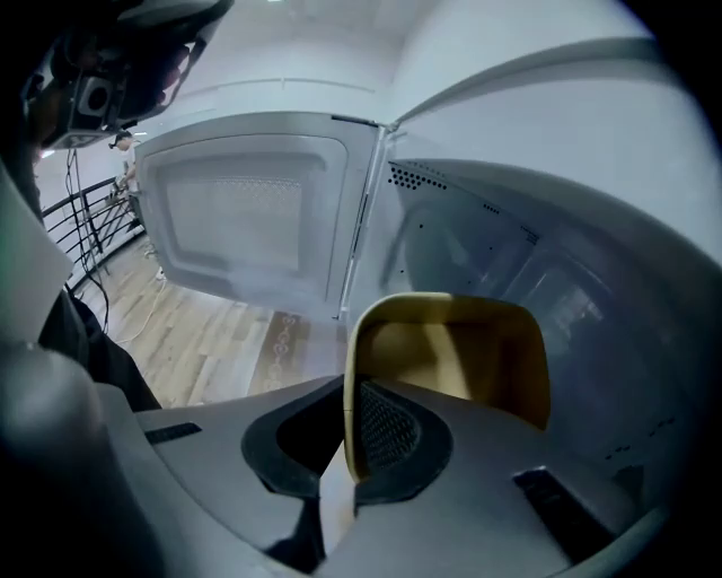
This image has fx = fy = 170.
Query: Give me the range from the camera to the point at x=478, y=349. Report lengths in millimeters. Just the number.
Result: 131
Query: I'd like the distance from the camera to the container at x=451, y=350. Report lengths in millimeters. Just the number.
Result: 129
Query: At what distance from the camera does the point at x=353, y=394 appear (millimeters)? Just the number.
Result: 95
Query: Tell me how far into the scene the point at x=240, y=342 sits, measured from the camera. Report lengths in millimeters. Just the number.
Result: 886
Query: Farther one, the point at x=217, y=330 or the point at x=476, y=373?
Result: point at x=217, y=330
